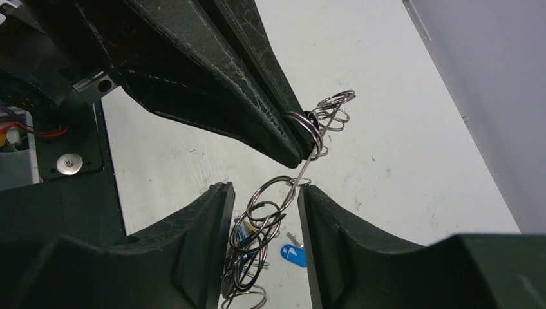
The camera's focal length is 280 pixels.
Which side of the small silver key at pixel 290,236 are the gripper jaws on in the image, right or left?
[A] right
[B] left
B
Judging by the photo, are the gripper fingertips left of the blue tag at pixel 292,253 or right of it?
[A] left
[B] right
A
